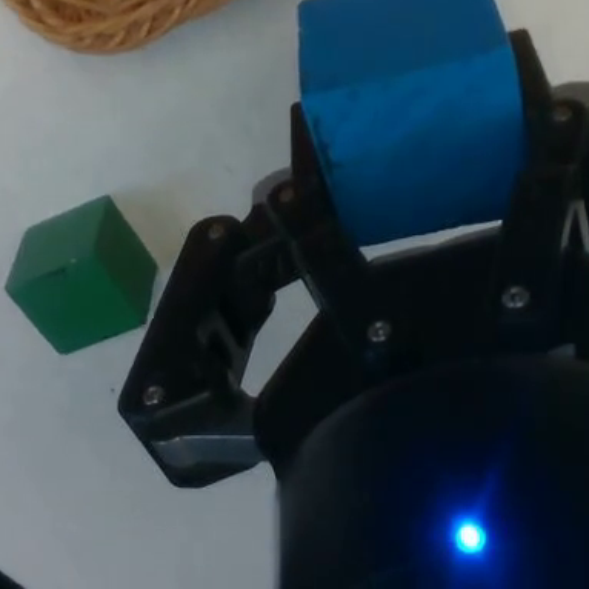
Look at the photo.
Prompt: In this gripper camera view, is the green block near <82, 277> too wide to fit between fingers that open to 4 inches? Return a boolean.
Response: false

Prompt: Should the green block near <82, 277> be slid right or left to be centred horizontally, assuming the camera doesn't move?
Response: right

